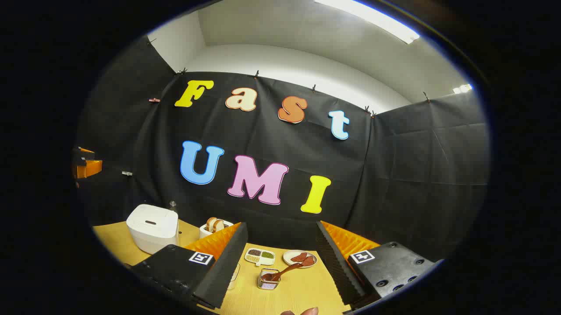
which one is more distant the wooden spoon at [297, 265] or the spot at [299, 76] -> The spot at [299, 76].
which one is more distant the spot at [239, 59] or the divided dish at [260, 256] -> The spot at [239, 59].
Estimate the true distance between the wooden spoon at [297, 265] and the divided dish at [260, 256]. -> 8.6 inches.
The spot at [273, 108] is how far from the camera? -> 41.3 inches.
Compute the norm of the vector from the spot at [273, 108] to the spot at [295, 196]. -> 30.3 inches.
